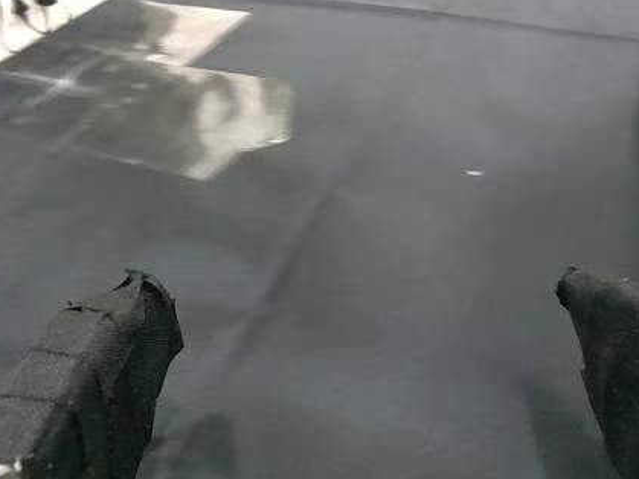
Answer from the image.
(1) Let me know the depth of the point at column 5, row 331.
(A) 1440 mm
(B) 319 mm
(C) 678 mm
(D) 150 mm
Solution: (D)
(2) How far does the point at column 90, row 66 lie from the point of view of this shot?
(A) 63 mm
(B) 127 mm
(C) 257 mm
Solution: (C)
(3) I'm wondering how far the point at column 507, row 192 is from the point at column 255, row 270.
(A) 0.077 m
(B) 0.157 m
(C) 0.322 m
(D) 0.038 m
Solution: (A)
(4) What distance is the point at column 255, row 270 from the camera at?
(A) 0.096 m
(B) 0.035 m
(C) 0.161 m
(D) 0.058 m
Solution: (C)
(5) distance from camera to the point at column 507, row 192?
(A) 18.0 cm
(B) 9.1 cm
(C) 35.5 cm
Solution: (A)
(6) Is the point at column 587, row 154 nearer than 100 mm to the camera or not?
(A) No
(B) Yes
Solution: (A)
